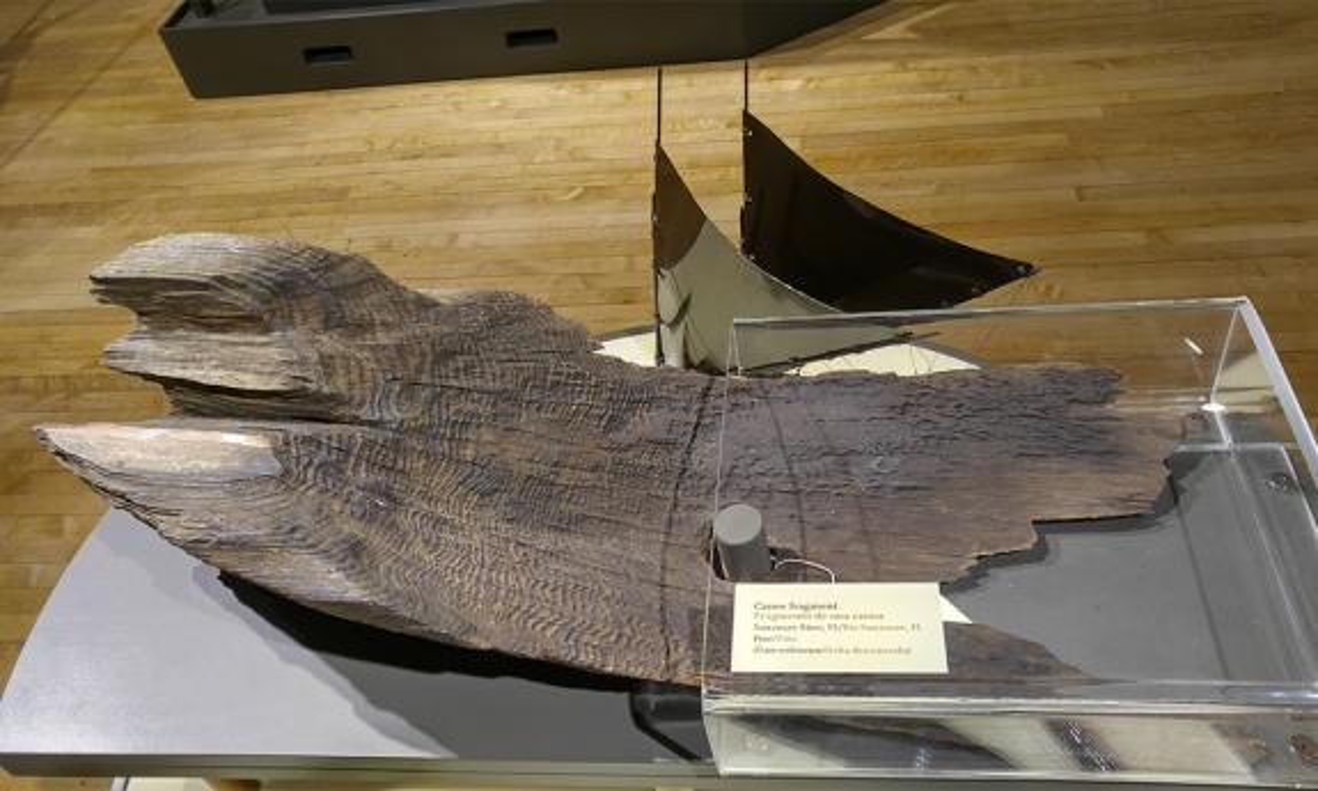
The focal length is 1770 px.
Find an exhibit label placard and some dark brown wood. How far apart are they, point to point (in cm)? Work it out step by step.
Exhibit label placard: at (840, 629), depth ≈ 109.3 cm
Dark brown wood: at (553, 455), depth ≈ 123.0 cm
Difference across the image ≈ 21.1 cm
Depth difference = 123.0 − 109.3 = 13.7 cm
Distance = √(difference across the image² + depth difference²) = √(21.1² + 13.7²) = 25.2 cm
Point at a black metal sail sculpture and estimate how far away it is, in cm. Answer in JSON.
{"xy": [796, 260], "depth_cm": 148.5}
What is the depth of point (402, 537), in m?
1.145
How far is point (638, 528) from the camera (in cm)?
120.3
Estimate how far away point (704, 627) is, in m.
1.132
